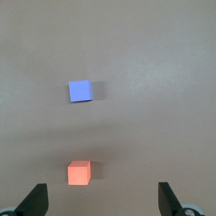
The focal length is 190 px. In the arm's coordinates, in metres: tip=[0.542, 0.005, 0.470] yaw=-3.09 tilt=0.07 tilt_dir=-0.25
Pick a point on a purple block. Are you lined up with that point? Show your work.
Purple block: at (80, 91)
Where the gripper would land: (119, 121)
Gap right in the picture ~ -0.115 m
Gap up in the picture ~ 0.099 m
Picture right, in the arm's axes = (cos(yaw), sin(yaw)) = (cos(-3.09), sin(-3.09)) = (-0.999, -0.052)
Picture up, in the arm's axes = (-sin(yaw), cos(yaw)) = (0.052, -0.999)
Move = gap right * picture right + gap up * picture up = -0.115 * (-0.999, -0.052) + 0.099 * (0.052, -0.999) = (0.120, -0.093) m
New position = tip + move = (0.542, 0.005) + (0.120, -0.093) = (0.662, -0.088) m
Length of the move = sqrt(0.120**2 + (-0.093)**2) = 0.152 m
Lined up (within 0.02 m)? 0.152 >= 0.02, so no
